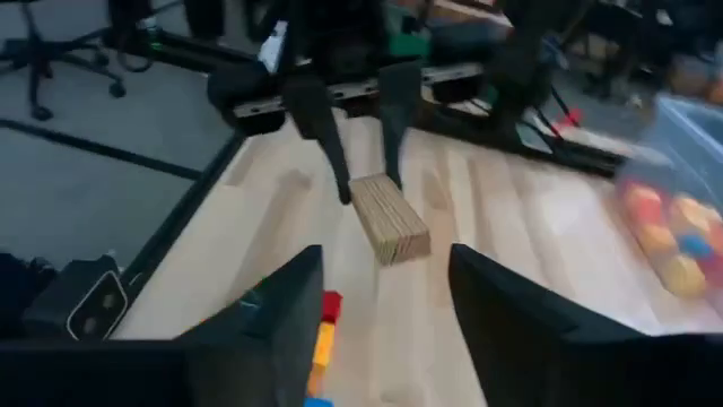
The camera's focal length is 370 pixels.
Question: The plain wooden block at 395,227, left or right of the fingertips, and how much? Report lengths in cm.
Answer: right by 0.6

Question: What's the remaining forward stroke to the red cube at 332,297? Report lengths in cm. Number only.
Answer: 14.5

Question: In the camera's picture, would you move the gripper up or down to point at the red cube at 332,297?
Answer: down

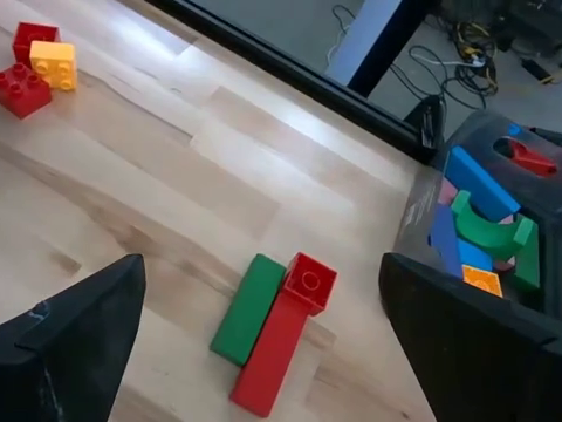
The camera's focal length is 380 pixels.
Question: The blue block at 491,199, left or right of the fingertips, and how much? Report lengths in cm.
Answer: right by 21.3

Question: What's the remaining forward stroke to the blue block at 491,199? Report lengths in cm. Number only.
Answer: 21.8

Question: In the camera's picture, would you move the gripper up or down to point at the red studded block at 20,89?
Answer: up

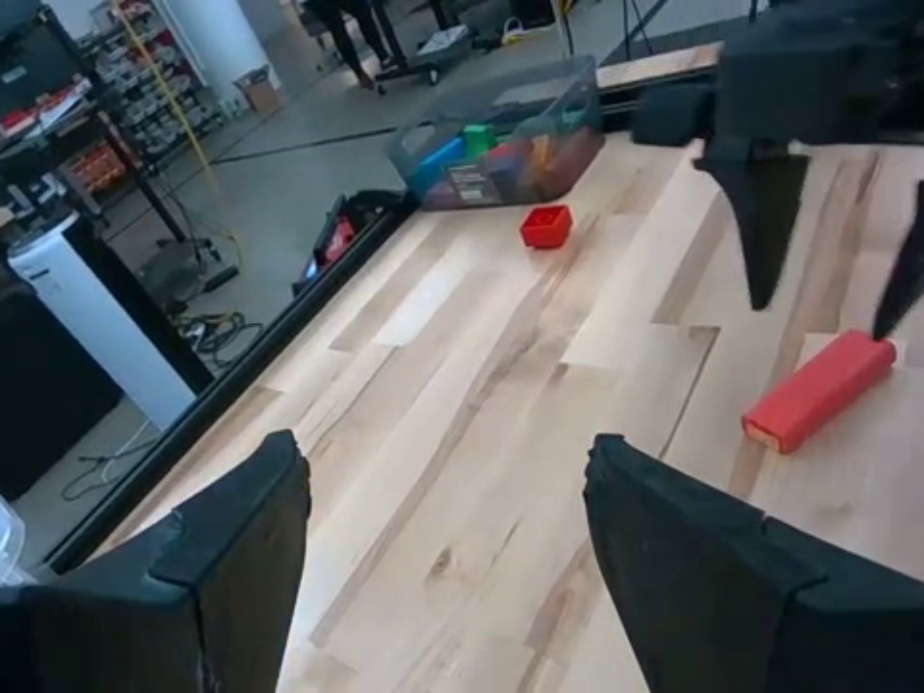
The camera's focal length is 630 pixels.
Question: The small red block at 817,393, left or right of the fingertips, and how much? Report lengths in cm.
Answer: right by 19.0

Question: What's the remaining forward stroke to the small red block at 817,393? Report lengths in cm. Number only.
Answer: 17.3

